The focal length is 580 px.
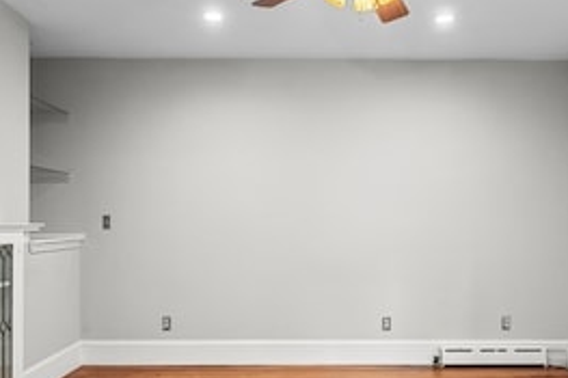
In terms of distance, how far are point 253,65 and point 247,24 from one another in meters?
0.91

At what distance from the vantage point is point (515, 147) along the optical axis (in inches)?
193

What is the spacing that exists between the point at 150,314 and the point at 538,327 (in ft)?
10.8

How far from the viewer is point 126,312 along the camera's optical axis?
4.86 metres

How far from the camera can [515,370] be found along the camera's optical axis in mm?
4629

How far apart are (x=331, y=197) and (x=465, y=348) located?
1.70m

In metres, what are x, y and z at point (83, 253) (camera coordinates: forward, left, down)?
(4.89, 1.67, 0.56)

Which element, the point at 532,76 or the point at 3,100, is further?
the point at 532,76

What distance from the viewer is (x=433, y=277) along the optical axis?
15.9ft

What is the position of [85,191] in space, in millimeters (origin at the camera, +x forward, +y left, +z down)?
(4925, 1654, 37)

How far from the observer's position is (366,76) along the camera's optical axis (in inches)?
195

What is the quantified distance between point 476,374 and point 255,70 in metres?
3.09

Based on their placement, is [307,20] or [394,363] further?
[394,363]

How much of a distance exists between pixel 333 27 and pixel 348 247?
5.91ft

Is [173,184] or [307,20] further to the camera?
[173,184]

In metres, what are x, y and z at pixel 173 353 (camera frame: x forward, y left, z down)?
(4.81, 0.92, 1.39)

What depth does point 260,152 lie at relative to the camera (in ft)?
16.2

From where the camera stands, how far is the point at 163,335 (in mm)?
4831

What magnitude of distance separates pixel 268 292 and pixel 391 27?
2.32m

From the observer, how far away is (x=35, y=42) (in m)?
4.53

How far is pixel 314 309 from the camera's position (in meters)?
4.84
